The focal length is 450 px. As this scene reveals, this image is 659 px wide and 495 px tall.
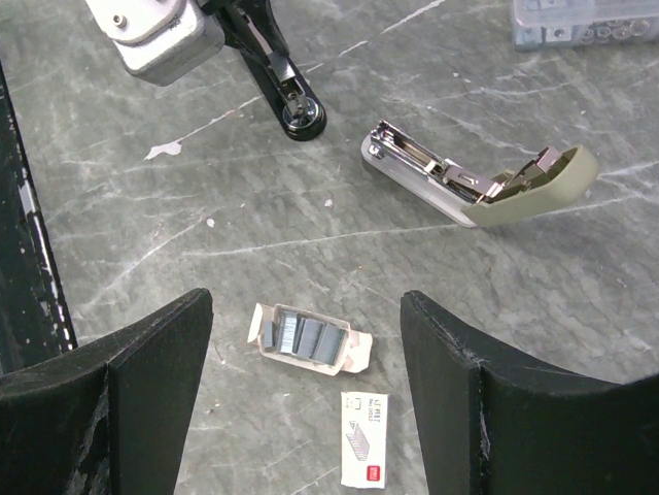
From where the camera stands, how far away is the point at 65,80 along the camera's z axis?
419mm

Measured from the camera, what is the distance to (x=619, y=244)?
0.30 m

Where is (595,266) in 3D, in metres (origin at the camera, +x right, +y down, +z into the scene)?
(0.178, 0.013, 0.300)

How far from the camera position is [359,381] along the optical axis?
0.995 feet

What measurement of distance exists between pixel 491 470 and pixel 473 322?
0.790 ft

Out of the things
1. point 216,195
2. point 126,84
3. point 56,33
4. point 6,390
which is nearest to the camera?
point 6,390

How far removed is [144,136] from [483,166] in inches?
11.14

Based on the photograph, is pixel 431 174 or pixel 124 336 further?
pixel 431 174

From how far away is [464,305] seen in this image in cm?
30.6

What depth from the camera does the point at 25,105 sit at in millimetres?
418

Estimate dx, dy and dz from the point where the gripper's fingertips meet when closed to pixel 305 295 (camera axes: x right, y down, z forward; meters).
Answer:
(-0.009, 0.017, 0.176)

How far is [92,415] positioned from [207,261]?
276 mm

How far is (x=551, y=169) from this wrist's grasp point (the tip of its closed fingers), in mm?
146

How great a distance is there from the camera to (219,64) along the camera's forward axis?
395 mm

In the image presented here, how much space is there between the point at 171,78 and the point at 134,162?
0.20 meters

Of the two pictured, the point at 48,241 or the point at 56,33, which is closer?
the point at 48,241

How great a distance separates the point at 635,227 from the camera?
0.30m

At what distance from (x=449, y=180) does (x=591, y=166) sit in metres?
0.10

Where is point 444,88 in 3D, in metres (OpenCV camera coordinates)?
(0.091, -0.126, 0.354)

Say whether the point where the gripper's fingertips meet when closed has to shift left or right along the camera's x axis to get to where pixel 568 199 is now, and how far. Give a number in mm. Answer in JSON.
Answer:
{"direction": "right", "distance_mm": 119}

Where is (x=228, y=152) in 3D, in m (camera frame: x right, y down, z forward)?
(-0.084, -0.079, 0.369)

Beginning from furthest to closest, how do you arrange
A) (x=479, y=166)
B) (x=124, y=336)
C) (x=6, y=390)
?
(x=479, y=166) → (x=124, y=336) → (x=6, y=390)

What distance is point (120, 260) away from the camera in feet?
1.17

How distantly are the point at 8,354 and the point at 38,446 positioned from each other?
0.36m

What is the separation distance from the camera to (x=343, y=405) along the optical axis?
0.924 ft

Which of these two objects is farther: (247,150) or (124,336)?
(247,150)

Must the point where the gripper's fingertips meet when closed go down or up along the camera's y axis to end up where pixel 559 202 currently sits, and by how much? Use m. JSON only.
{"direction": "up", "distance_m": 0.039}
